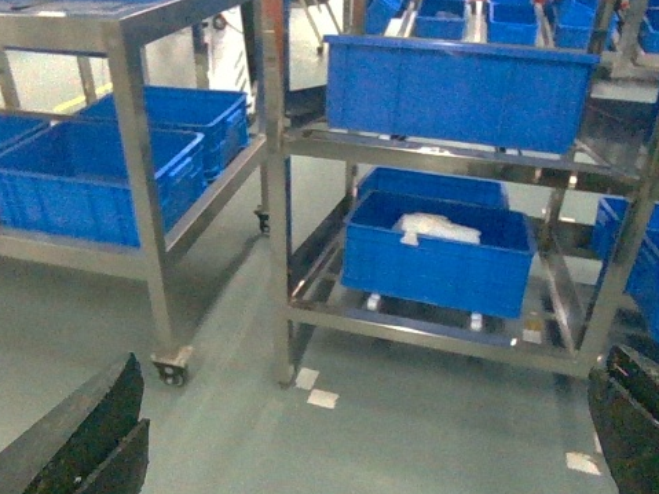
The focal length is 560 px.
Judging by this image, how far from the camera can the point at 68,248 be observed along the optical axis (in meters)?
1.255

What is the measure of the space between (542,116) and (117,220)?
89.9 cm

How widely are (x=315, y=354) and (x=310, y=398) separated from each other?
0.510 ft

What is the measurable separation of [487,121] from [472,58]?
11.5 cm

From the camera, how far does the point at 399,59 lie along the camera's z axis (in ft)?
3.264

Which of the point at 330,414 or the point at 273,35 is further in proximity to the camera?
the point at 330,414

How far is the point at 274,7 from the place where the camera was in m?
0.934

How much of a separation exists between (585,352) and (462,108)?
55.5 cm

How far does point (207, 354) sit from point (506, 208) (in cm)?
89.1

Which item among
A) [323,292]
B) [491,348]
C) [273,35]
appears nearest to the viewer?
[273,35]

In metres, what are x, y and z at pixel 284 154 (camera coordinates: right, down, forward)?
(-0.088, -0.178, 1.075)

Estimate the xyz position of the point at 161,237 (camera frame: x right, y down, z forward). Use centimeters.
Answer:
(-36.0, -2.0, 119.4)

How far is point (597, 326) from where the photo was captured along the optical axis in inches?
42.96

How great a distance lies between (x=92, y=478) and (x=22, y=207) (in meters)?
1.385

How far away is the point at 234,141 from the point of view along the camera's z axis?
5.444ft

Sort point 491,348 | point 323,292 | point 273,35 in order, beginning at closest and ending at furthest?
point 273,35
point 491,348
point 323,292

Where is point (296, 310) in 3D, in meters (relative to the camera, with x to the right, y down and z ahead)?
(-0.075, 0.144, 1.265)

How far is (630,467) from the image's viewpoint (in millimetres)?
96

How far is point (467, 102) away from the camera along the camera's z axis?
39.01 inches

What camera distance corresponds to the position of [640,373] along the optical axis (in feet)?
0.302

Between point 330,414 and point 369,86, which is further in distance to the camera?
point 330,414

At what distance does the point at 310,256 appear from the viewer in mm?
1484

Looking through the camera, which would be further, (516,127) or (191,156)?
(191,156)
